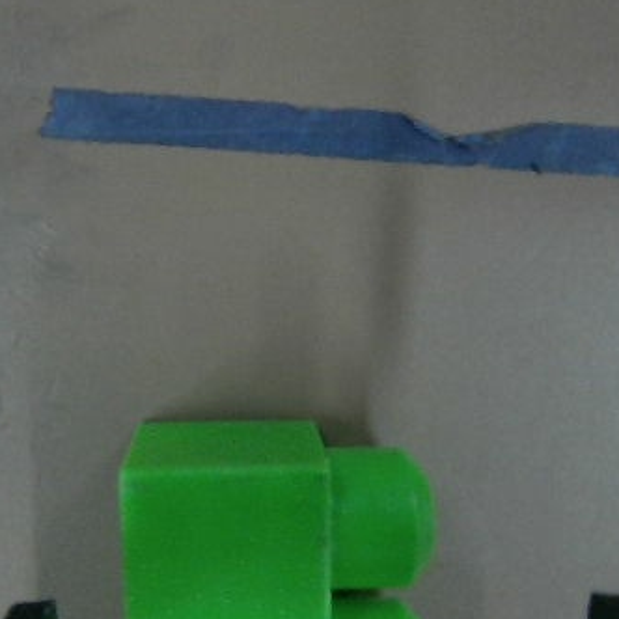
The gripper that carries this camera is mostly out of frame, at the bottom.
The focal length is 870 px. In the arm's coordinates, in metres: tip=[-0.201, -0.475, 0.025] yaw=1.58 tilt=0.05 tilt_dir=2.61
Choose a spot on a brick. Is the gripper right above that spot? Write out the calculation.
Brick: at (233, 593)
Where the gripper would land: (317, 617)
Error right in the image ~ -0.015 m
Error up in the image ~ 0.006 m
Image right, in the arm's axes = (cos(yaw), sin(yaw)) = (cos(1.58), sin(1.58)) = (-0.009, 1.000)
Image up, in the arm's axes = (-sin(yaw), cos(yaw)) = (-1.000, -0.009)
Move = error right * image right + error up * image up = -0.015 * (-0.009, 1.000) + 0.006 * (-1.000, -0.009) = (-0.006, -0.015) m
Target = tip + move = (-0.201, -0.475) + (-0.006, -0.015) = (-0.207, -0.490) m
Length of the move = sqrt((-0.006)**2 + (-0.015)**2) = 0.016 m
Lined up (within 0.02 m)? 0.016 < 0.02, so yes
